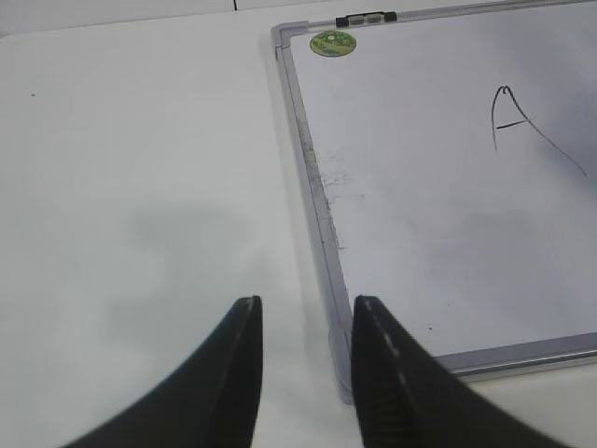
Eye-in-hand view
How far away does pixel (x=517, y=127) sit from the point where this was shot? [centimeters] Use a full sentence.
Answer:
The distance between the lens and pixel (x=517, y=127) is 44.2 centimeters.
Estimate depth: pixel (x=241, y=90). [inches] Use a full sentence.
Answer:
Pixel (x=241, y=90) appears at a camera distance of 20.1 inches.
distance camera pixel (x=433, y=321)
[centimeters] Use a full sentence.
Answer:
The depth of pixel (x=433, y=321) is 32.3 centimeters.
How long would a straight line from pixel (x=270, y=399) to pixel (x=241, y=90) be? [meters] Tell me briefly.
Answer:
Straight-line distance, pixel (x=270, y=399) to pixel (x=241, y=90): 0.335 meters.
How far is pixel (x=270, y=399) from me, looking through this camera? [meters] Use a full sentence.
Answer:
Along the camera's viewing axis, pixel (x=270, y=399) is 0.299 meters out.
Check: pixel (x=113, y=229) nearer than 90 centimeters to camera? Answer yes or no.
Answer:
Yes.
